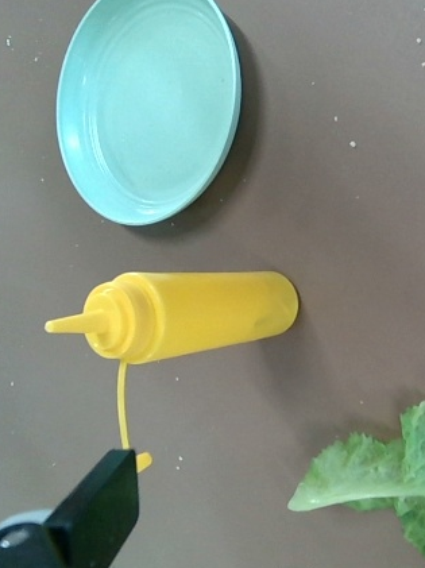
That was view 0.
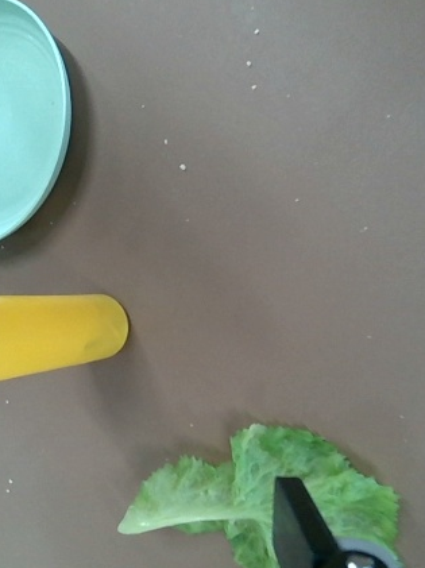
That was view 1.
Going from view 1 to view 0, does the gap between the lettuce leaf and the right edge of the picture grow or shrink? Shrink.
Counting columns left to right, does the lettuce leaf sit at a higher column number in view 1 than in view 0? No.
